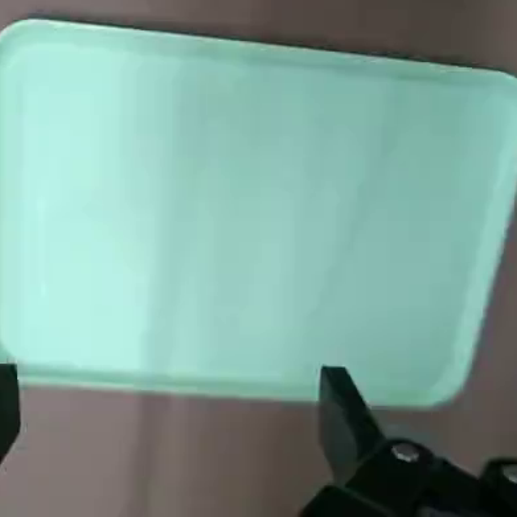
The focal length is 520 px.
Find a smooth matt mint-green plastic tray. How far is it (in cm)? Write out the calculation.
Location: (225, 218)
Opposite edges: (231, 395), (265, 45)
Span in the image = √((265 - 231)² + (395 - 45)²) = 352 px
Physical span ≈ 27.5 cm
Distance from the camera = focal length · physical span / span in the image = 520 · 27.5 / 352 = 40.6 cm
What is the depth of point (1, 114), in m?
0.359
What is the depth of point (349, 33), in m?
0.355
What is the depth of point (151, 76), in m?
0.357
